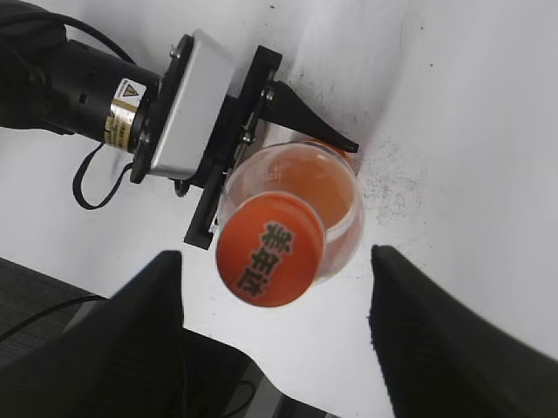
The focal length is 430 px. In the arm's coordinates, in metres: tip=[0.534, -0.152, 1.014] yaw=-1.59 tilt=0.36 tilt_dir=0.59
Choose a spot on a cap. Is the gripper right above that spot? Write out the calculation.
Cap: at (268, 248)
Spot straight below the gripper: (276, 282)
Offset right in the picture ≈ -0.001 m
Offset up in the picture ≈ 0.011 m
Picture right, in the arm's axes = (cos(yaw), sin(yaw)) = (cos(-1.59), sin(-1.59)) = (-0.019, -1.000)
Picture up, in the arm's axes = (-sin(yaw), cos(yaw)) = (1.000, -0.019)
Move = offset right * picture right + offset up * picture up = -0.001 * (-0.019, -1.000) + 0.011 * (1.000, -0.019) = (0.011, 0.001) m
Goal = tip + move = (0.534, -0.152) + (0.011, 0.001) = (0.545, -0.151) m
Distance to move = sqrt(0.011^2 + 0.001^2) = 0.011 m
Lined up (within 0.02 m)? 0.011 < 0.02, so yes
